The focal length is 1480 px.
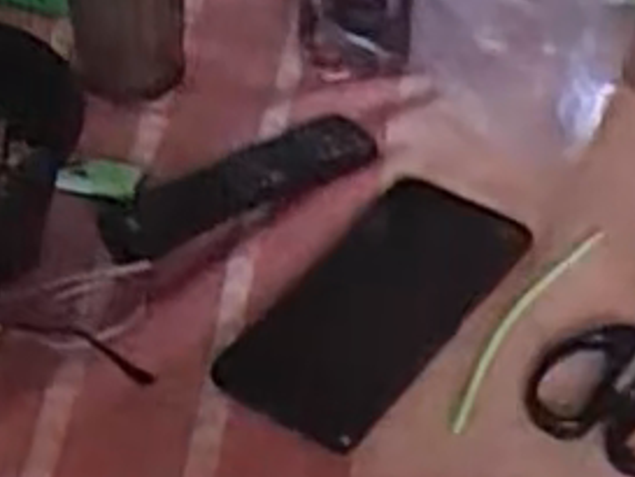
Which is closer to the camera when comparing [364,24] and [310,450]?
[310,450]

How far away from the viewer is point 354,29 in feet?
2.75

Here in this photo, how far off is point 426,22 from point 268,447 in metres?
0.25

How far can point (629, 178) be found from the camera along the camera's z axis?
2.417ft

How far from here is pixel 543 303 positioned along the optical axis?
0.68 m

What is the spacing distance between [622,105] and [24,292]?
1.065 feet

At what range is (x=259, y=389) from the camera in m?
0.64

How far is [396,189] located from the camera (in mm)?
724

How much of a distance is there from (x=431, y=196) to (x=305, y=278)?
0.08m

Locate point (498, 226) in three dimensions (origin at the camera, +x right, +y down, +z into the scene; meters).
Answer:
(0.087, -0.006, 0.709)

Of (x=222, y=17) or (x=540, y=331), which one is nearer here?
(x=540, y=331)

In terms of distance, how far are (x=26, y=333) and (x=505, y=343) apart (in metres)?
0.21

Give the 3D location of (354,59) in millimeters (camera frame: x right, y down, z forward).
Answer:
(20, -98, 810)

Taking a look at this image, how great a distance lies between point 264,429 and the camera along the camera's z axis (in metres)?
0.62

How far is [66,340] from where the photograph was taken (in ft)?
2.14

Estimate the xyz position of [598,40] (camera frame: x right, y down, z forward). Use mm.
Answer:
(129, -91, 682)

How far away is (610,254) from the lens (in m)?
0.70

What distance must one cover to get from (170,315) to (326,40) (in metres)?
0.21

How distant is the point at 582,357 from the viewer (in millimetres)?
651

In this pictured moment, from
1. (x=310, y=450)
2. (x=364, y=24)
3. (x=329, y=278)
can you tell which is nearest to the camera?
(x=310, y=450)

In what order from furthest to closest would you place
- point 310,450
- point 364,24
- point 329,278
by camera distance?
point 364,24 > point 329,278 > point 310,450

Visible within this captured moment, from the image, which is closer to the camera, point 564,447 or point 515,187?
point 564,447

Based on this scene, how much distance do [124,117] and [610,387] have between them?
27.8cm
